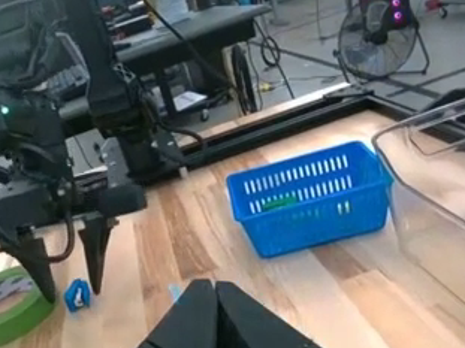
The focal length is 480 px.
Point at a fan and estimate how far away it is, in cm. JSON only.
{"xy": [379, 36], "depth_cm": 341.4}
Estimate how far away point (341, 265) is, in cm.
43.4
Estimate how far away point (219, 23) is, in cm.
116.7
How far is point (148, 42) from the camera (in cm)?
115.4
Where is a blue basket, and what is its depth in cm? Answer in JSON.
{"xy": [302, 176], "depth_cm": 55.3}
